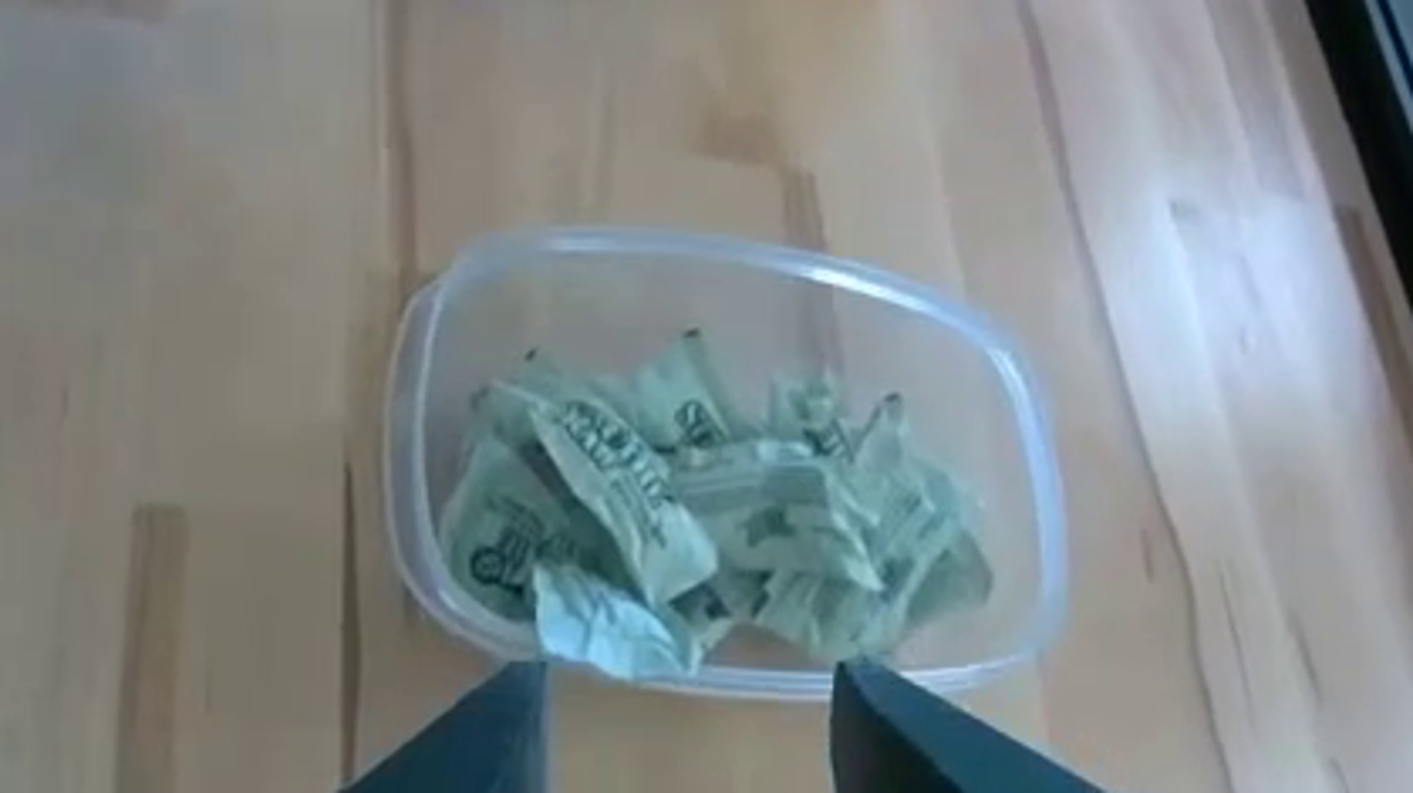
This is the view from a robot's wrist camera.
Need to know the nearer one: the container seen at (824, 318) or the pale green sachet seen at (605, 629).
The pale green sachet
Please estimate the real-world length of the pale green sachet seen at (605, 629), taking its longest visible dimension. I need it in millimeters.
Approximately 33 millimeters
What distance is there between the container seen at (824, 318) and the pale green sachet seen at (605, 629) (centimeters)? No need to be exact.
Approximately 14 centimeters
